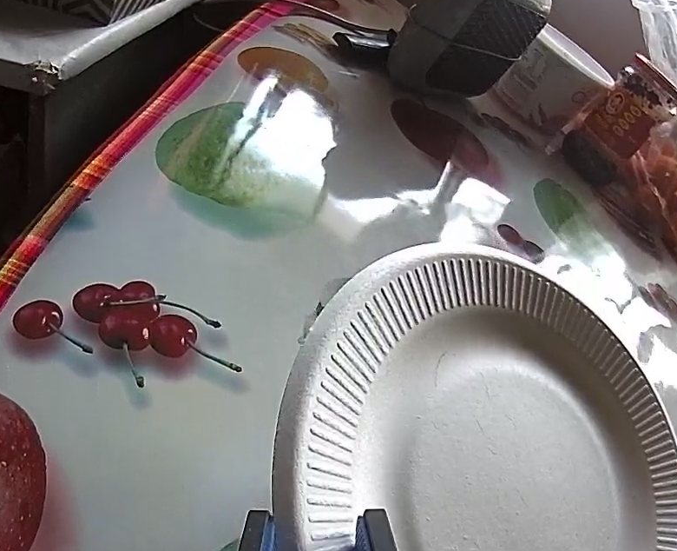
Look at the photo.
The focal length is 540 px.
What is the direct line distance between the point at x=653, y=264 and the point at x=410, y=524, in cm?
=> 42.1 cm or so.
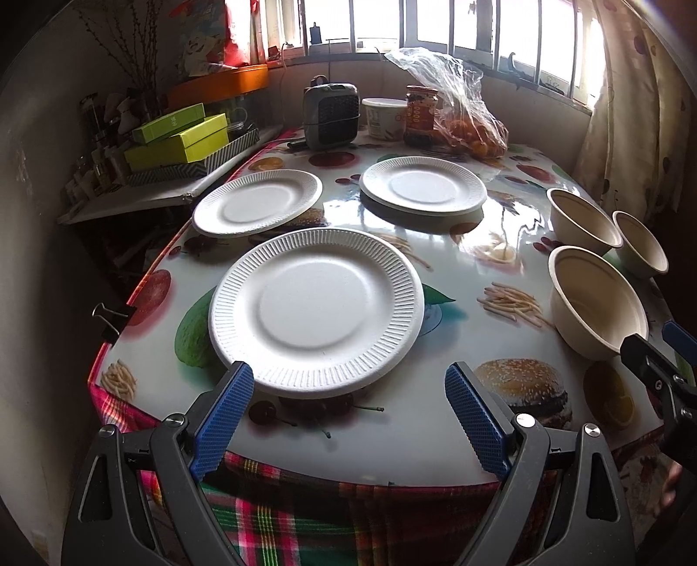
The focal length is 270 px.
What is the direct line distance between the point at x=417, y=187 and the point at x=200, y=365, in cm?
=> 33.8 cm or so.
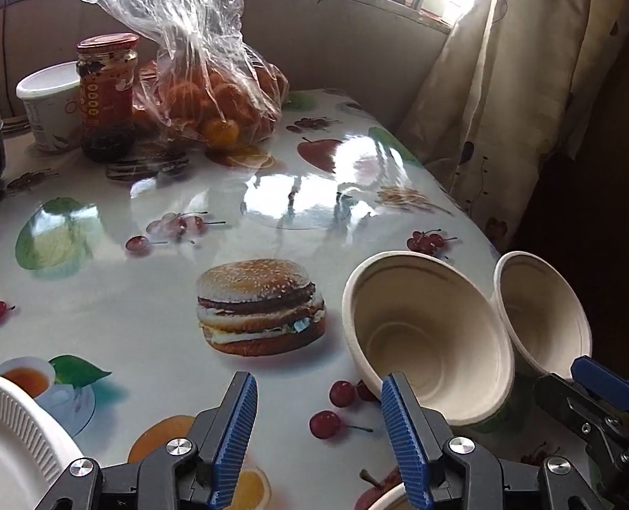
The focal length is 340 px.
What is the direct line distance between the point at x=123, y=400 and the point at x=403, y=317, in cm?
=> 20.5 cm or so.
